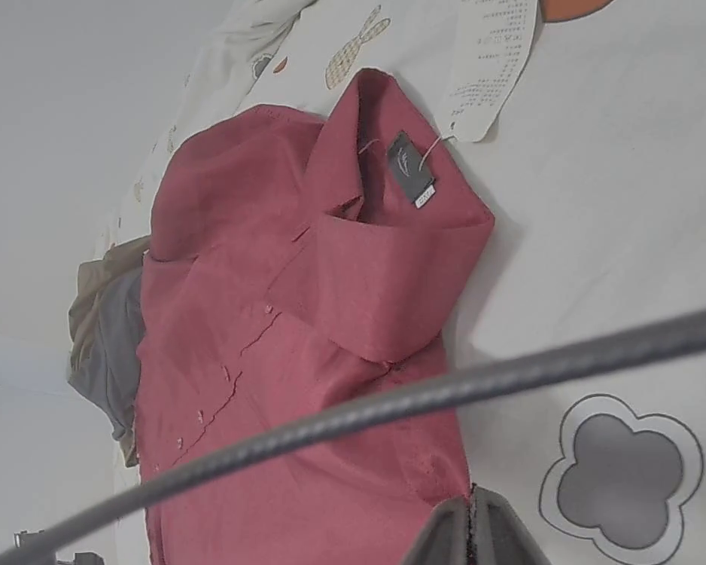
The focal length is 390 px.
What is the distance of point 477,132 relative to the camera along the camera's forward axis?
0.505ft

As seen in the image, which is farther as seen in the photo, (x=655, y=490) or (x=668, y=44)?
(x=668, y=44)

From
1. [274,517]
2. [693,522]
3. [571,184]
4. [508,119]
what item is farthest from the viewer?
[274,517]

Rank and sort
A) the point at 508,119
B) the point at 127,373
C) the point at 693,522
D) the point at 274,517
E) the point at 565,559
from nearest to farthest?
the point at 693,522 → the point at 565,559 → the point at 508,119 → the point at 274,517 → the point at 127,373

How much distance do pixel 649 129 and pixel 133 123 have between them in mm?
1443

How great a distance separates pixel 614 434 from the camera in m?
0.08

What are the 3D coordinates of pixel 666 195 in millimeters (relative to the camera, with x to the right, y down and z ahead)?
(87, -27, 86)

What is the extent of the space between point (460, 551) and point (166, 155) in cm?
96.3

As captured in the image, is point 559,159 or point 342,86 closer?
point 559,159

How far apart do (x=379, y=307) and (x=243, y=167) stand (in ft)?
0.61

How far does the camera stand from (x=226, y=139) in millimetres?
318

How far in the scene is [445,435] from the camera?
113mm

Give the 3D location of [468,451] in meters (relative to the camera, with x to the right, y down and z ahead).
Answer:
(0.036, 0.056, 0.117)

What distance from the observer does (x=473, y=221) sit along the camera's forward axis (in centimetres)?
14.2

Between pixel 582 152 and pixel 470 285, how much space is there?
0.204 feet

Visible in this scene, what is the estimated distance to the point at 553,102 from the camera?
0.13 meters

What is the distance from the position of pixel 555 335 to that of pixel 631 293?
0.088 feet

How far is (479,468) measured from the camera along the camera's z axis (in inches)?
4.44

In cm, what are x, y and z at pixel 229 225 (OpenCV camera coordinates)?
(-9.6, -4.3, 30.9)

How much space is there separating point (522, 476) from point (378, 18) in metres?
0.34

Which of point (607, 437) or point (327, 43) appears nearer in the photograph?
point (607, 437)

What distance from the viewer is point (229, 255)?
0.30 metres

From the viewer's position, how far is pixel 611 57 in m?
0.11
